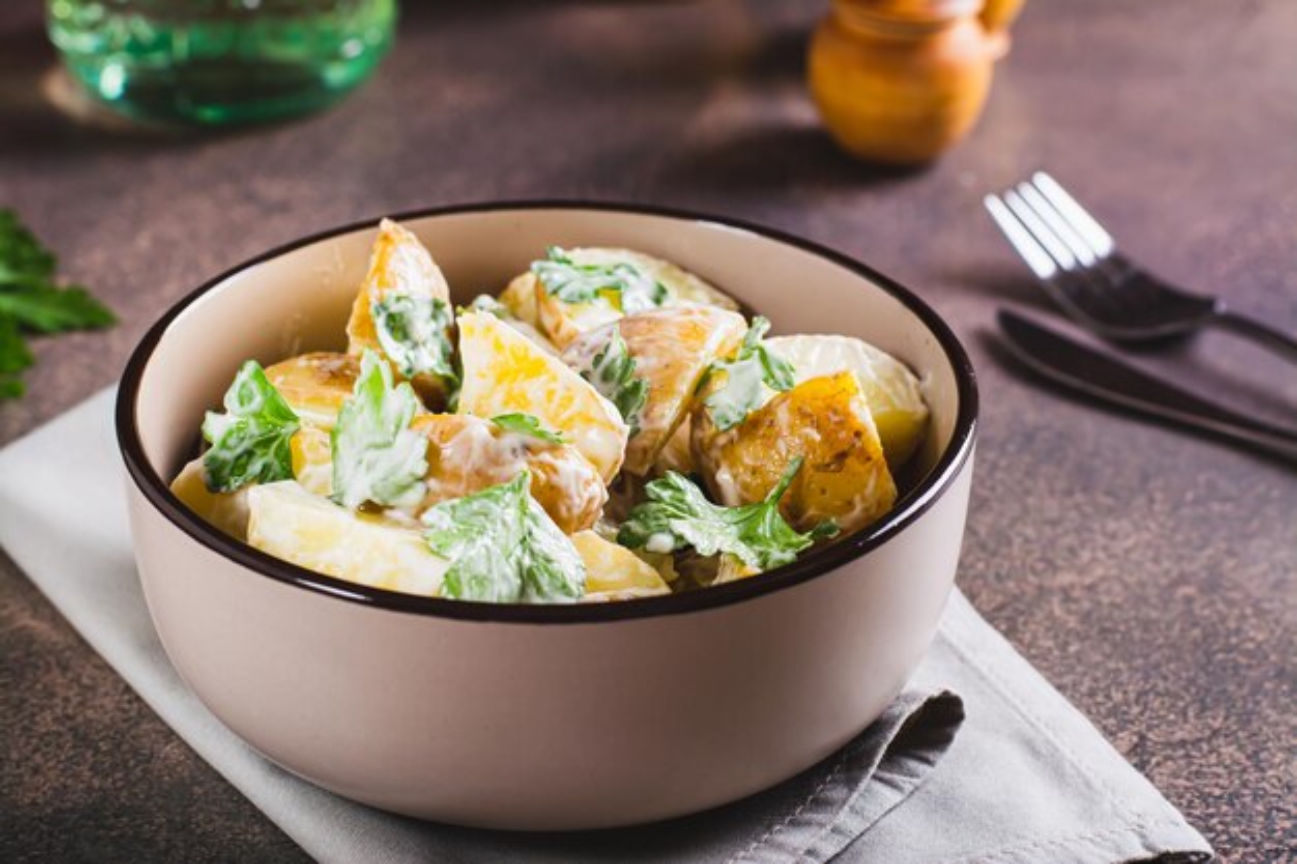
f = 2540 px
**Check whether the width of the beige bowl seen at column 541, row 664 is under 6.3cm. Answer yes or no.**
no

